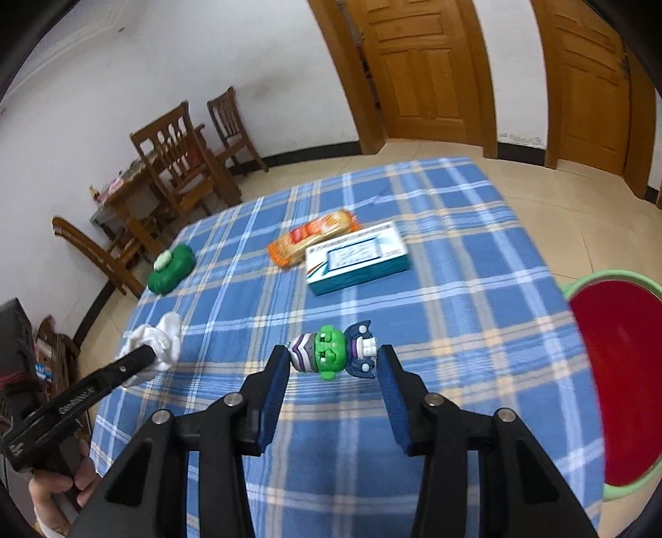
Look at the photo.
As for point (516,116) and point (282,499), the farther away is point (516,116).
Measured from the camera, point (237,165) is 2.3 meters away.
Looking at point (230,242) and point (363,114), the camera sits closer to point (230,242).
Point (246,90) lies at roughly 1.6 meters from the camera.
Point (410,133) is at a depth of 1.7 meters.
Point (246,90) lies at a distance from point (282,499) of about 2.4 meters.
